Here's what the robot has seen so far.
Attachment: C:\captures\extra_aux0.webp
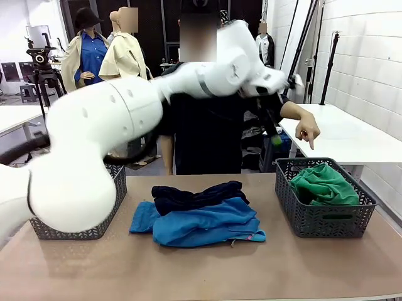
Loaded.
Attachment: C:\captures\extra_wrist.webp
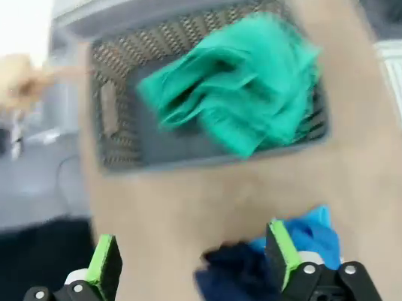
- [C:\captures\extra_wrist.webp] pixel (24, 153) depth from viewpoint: 163 cm
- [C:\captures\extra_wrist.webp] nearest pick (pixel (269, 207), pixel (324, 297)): Pixel (324, 297)
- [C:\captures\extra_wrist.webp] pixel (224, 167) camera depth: 44 cm
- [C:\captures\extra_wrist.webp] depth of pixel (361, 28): 41 cm
